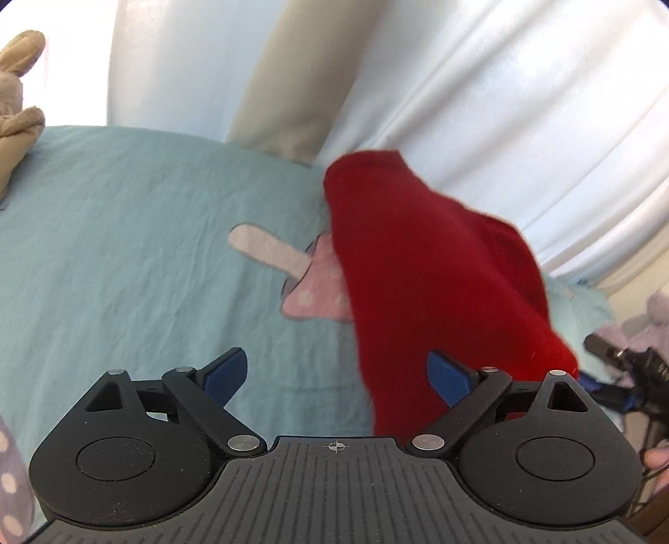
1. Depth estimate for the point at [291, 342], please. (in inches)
9.3 in.
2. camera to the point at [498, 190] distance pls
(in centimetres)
41.3 cm.
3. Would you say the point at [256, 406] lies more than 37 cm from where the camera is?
No.
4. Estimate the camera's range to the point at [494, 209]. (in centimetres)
44.6 cm.
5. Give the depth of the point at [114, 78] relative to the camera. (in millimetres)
245 mm.
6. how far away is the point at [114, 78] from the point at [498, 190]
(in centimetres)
54.6 cm.
